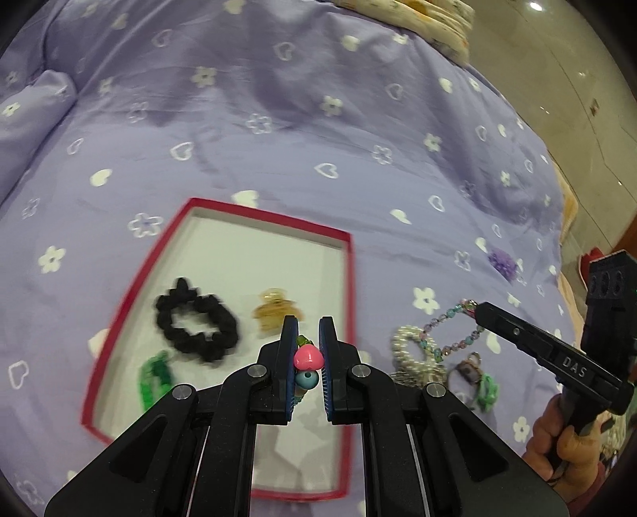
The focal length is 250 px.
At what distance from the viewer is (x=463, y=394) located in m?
0.218

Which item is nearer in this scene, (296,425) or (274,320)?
(296,425)

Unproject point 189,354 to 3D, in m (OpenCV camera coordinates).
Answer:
(-0.105, 0.083, 0.190)

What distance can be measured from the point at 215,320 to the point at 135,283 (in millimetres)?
89

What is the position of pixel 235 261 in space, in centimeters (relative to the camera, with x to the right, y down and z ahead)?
(-8.1, 0.0, 27.1)

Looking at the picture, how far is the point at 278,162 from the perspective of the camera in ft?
1.226

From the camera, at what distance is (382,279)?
0.305 metres

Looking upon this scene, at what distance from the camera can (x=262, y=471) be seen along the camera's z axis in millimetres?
142

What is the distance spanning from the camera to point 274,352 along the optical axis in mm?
93

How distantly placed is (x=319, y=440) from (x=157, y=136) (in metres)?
0.481

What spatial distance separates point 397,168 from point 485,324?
39.1cm

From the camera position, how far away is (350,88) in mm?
388

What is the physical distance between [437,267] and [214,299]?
1.038 feet

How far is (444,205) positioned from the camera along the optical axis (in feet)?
1.506

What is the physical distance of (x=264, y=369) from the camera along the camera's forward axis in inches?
3.11

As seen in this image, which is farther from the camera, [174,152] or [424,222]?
[424,222]

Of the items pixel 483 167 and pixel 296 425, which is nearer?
pixel 296 425
